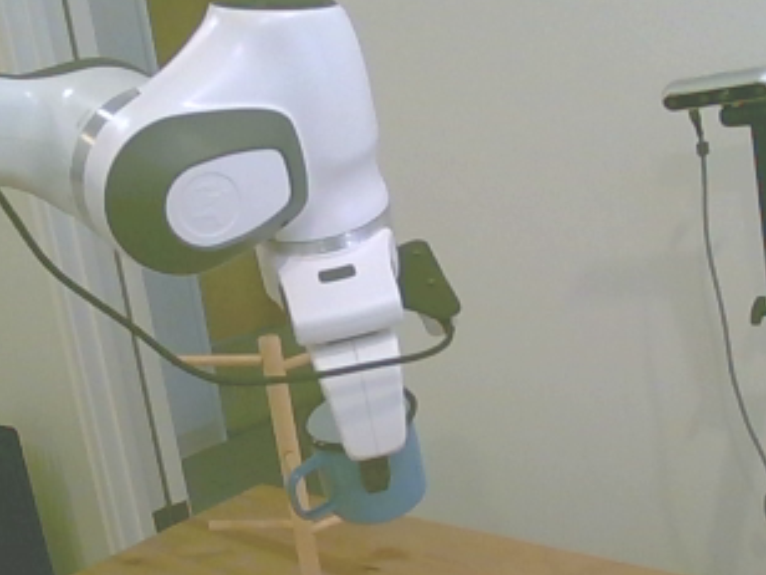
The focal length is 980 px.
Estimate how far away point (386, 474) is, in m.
0.706
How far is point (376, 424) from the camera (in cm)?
57.1
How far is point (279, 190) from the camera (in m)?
0.518
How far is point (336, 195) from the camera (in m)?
0.558
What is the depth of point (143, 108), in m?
0.493
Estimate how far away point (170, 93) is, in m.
0.496
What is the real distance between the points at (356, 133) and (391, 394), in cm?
14.8
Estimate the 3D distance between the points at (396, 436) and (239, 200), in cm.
16.6
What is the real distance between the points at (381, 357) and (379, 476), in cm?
17.0
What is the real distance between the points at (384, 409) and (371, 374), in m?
0.023
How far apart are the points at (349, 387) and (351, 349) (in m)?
0.021
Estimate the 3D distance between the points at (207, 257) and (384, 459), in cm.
23.6
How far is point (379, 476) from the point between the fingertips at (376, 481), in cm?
1.4
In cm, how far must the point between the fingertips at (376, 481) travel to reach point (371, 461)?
3.1
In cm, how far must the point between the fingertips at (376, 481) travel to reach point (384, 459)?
3.1
